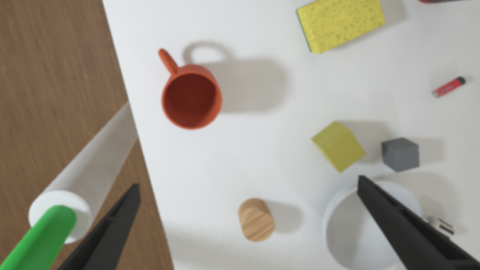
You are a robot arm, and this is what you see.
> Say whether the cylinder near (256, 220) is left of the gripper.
No.
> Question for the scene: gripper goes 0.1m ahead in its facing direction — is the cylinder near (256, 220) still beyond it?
Yes.
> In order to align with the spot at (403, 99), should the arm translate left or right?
Right.
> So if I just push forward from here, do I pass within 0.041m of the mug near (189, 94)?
No.
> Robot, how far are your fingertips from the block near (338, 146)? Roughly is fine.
0.34m.
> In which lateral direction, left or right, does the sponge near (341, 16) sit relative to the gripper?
Right.
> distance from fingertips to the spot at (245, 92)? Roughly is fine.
0.32m.
